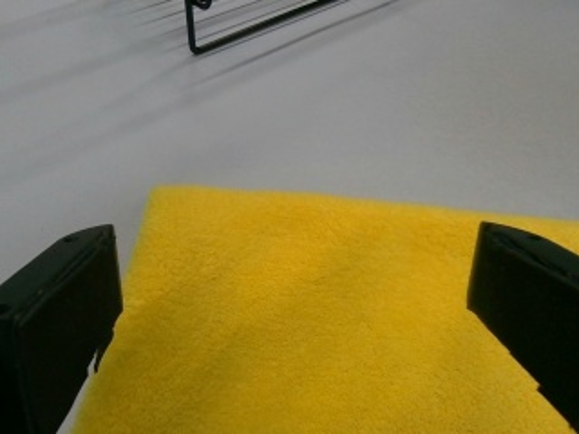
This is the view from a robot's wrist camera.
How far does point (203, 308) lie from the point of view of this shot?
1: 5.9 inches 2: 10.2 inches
1
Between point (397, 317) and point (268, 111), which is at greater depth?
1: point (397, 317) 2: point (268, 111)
2
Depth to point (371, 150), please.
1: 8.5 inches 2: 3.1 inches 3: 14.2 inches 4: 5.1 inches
1
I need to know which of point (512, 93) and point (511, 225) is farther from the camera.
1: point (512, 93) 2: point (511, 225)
1
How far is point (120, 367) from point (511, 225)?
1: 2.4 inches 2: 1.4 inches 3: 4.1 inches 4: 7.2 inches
4
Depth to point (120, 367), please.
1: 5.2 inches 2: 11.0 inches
1
